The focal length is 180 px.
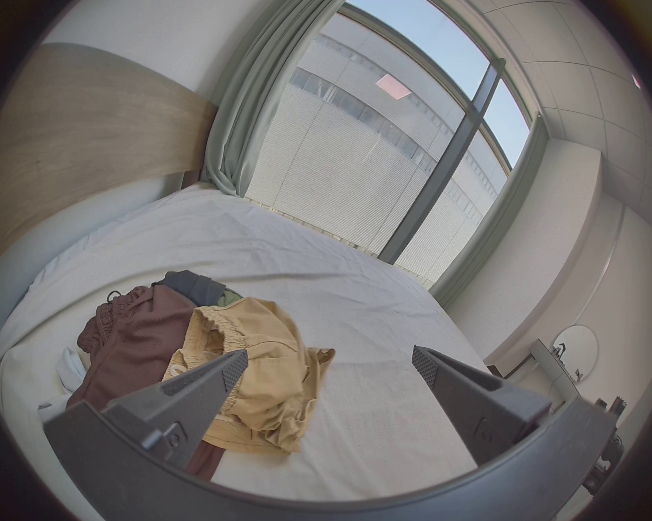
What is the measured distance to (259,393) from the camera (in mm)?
184

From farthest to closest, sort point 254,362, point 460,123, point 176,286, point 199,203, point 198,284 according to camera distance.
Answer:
point 460,123, point 199,203, point 198,284, point 176,286, point 254,362

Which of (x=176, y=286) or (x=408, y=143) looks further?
(x=408, y=143)

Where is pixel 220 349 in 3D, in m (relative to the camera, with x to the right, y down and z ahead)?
(-0.192, 0.162, 0.277)

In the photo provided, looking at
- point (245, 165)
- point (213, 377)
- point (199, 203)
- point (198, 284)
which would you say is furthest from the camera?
point (245, 165)

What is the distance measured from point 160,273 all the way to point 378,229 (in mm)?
1507

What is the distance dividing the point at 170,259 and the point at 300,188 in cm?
101.5

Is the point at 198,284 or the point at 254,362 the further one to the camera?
the point at 198,284

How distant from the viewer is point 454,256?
170.8 centimetres

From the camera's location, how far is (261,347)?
23.1 cm

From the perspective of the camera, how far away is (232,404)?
0.17 m

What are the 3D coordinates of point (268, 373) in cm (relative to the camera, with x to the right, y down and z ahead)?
(-7.7, 15.0, 20.7)

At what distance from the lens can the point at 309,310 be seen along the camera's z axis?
21.18 inches

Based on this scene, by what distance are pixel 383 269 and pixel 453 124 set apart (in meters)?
1.46

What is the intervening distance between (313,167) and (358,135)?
15.69 inches

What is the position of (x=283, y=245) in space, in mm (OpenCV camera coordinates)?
(-195, -69, 815)

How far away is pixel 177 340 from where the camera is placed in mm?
227

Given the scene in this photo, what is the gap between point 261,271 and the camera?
0.57 m

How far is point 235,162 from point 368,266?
1078mm

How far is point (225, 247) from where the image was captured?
57.0 cm

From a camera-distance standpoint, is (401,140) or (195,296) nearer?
(195,296)

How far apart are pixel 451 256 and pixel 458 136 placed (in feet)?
3.95

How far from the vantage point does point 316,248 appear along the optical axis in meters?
0.99
